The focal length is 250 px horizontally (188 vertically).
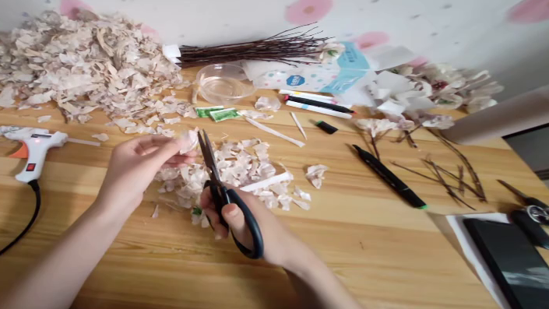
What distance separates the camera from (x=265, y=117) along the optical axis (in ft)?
1.618

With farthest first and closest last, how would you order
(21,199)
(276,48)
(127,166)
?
(276,48) → (21,199) → (127,166)

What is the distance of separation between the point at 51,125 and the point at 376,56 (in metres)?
0.627

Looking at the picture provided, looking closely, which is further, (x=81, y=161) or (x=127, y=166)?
(x=81, y=161)

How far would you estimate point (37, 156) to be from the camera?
0.271m

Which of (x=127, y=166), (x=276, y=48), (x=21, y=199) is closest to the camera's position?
(x=127, y=166)

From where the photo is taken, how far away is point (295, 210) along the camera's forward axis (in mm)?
423

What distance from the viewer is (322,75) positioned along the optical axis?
0.507 m

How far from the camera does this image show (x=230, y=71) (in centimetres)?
50.3

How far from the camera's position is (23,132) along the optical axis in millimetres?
268

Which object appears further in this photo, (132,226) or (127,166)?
(132,226)

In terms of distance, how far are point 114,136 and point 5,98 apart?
0.225m

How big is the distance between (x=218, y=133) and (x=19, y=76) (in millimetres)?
392

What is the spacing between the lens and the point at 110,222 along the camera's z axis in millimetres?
209

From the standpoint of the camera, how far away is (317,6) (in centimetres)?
45.8

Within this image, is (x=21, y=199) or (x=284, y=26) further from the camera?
(x=284, y=26)

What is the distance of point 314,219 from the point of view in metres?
0.428

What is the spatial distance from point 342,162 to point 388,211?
10.6 centimetres

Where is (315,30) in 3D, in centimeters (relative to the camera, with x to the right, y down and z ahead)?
(8.0, -30.7, 48.2)

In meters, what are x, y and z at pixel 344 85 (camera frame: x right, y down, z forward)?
(0.134, -0.185, 0.562)

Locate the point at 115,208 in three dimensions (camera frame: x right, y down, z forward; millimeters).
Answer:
(-140, 71, 206)

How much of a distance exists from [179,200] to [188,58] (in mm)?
399

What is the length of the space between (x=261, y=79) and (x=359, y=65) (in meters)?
0.171
